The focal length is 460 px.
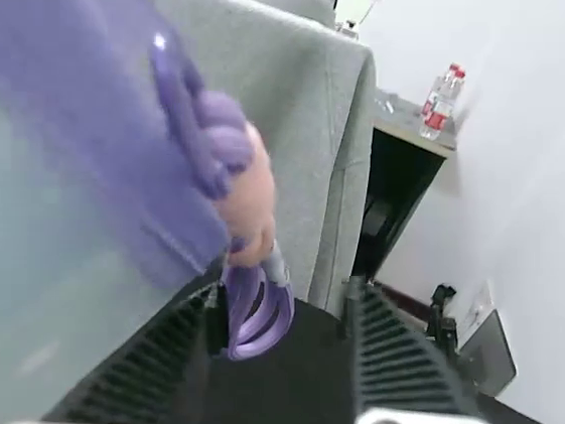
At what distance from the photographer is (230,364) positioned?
335 mm

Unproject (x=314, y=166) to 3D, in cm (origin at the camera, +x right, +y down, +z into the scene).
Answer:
(4.0, -5.7, 57.6)

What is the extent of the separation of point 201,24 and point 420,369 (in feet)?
1.550

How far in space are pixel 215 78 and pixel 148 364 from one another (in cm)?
45.8

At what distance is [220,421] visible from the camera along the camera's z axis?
298 millimetres

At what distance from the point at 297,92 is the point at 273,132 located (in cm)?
5.4

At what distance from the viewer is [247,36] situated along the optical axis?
19.49 inches

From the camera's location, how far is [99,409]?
0.076 m

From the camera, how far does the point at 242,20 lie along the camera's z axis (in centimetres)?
48.9

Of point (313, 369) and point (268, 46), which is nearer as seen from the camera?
point (313, 369)

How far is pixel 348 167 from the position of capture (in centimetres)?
59.6

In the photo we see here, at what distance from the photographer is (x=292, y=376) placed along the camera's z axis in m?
0.344

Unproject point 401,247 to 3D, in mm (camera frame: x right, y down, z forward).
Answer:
(489, 146, 1908)

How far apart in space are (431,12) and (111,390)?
6.882ft

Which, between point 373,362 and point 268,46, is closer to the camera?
point 373,362

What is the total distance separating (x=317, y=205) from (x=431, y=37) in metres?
1.616

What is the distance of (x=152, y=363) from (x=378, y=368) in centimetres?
4.6

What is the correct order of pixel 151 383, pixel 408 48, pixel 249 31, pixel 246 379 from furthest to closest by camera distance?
pixel 408 48, pixel 249 31, pixel 246 379, pixel 151 383

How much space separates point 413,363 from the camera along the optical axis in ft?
0.309

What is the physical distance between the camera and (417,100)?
6.625ft

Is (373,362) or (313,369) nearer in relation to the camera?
(373,362)

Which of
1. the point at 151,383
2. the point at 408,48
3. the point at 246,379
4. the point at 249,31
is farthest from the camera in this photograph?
the point at 408,48

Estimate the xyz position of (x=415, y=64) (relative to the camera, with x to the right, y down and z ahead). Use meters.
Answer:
(0.564, -0.626, 1.983)
